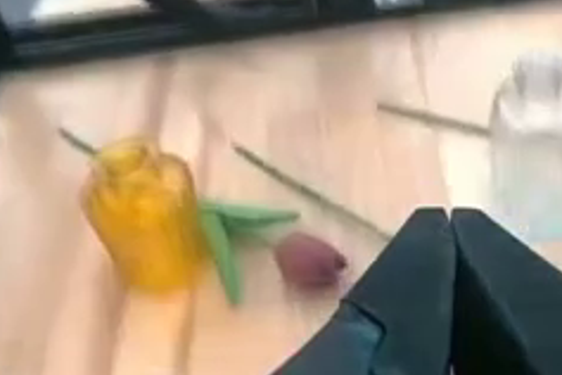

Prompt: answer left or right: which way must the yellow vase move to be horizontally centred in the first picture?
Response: Right.

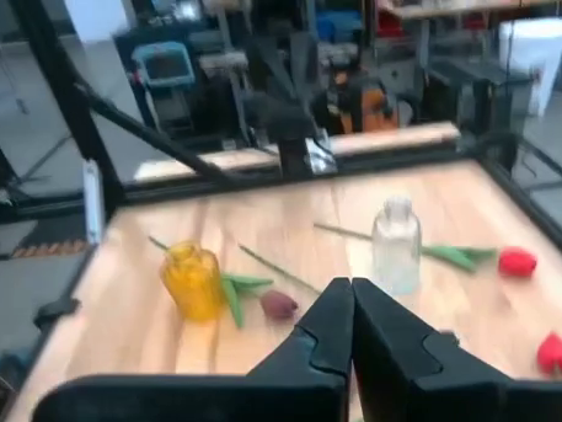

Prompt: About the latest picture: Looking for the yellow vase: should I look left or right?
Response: Left.

